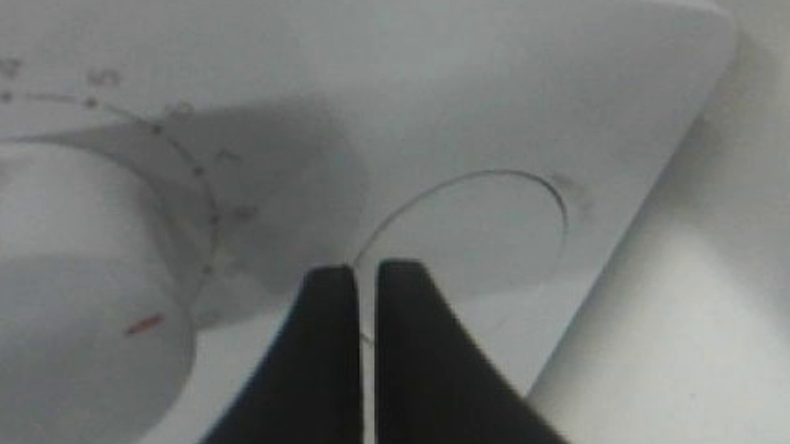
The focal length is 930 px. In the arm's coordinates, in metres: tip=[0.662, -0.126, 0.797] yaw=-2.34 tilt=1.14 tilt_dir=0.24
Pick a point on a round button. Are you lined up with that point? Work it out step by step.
Round button: at (10, 334)
Going straight down, the gripper lands at: (346, 332)
Gap right in the picture ~ 0.009 m (measured parallel to the ground, though from here the point appears left of the landing spot)
Gap up in the picture ~ 0.003 m
Picture right, in the arm's axes = (cos(yaw), sin(yaw)) = (cos(-2.34), sin(-2.34)) = (-0.696, -0.718)
Picture up, in the arm's axes = (-sin(yaw), cos(yaw)) = (0.718, -0.696)
Move = gap right * picture right + gap up * picture up = 0.009 * (-0.696, -0.718) + 0.003 * (0.718, -0.696) = (-0.004, -0.009) m
Target = tip + move = (0.662, -0.126) + (-0.004, -0.009) = (0.658, -0.135) m
Length of the move = sqrt((-0.004)**2 + (-0.009)**2) = 0.010 m
Lined up (within 0.02 m)? 0.010 < 0.02, so yes
